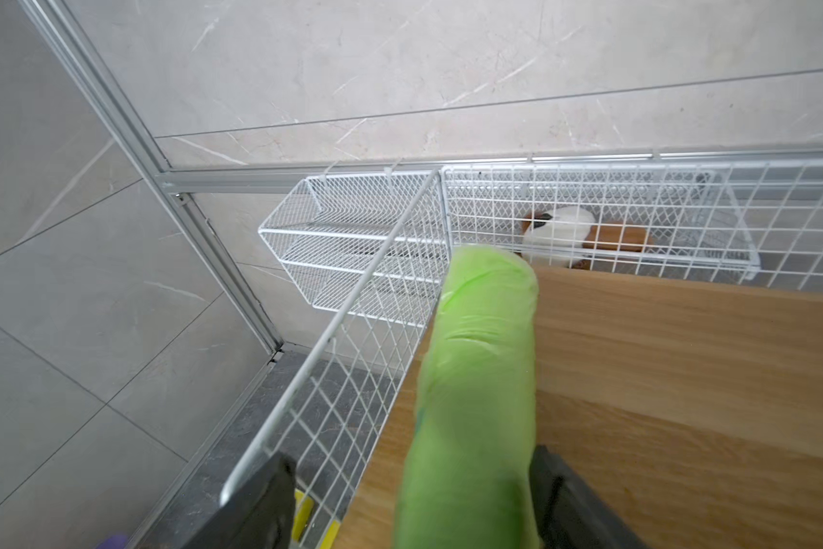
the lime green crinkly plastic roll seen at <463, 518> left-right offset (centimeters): right by 1.2
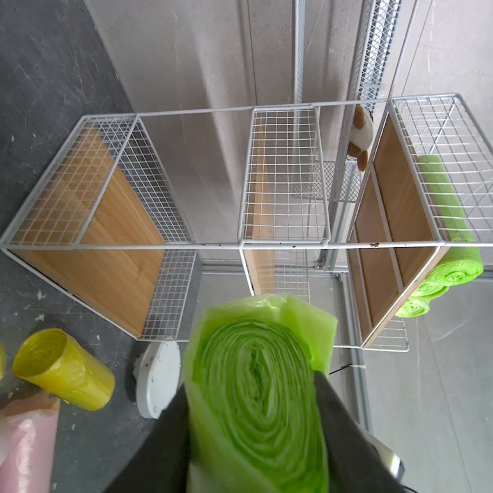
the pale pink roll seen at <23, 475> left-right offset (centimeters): left by 21.3
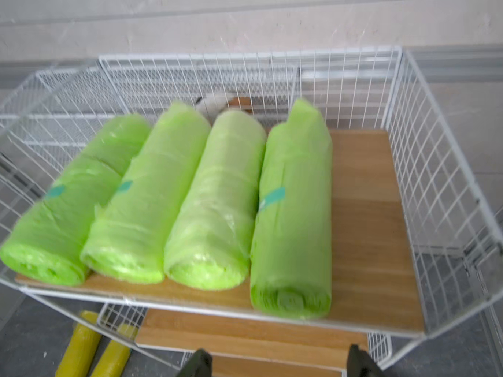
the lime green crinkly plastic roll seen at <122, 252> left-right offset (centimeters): left by 9.6
